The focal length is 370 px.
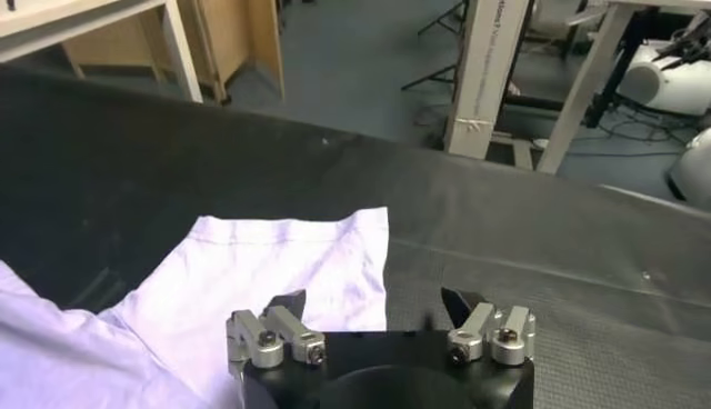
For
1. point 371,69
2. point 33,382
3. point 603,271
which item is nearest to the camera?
point 33,382

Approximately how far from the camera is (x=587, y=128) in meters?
1.956

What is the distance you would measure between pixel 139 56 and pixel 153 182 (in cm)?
219.1

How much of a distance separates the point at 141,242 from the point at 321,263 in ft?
0.462

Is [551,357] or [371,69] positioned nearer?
[551,357]

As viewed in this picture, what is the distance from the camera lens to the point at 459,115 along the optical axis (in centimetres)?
106.2

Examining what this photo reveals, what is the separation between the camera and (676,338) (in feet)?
0.748

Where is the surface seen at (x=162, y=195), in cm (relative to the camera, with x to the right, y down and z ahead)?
(-16.8, -1.4, 31.3)

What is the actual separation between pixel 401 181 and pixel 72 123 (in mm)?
358

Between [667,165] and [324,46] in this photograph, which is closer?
[667,165]

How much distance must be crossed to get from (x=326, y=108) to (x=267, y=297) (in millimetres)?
1927

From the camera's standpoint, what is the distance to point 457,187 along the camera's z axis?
327 millimetres

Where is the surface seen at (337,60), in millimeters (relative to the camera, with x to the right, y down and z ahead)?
(-147, -1047, 2539)

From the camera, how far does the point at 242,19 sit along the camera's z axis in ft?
6.763

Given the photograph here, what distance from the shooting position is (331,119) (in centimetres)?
197.6

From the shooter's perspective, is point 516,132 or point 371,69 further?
point 371,69

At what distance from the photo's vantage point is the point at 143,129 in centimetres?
38.4

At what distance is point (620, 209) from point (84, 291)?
418 millimetres

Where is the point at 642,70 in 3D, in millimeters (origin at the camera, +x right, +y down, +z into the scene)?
(1559, -771, 1984)

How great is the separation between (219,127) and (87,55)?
7.630 ft

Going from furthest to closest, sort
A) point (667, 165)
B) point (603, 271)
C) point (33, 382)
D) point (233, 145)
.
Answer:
point (667, 165) > point (233, 145) > point (603, 271) > point (33, 382)

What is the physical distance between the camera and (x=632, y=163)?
1747 millimetres

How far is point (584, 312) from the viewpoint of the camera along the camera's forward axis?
0.787 feet
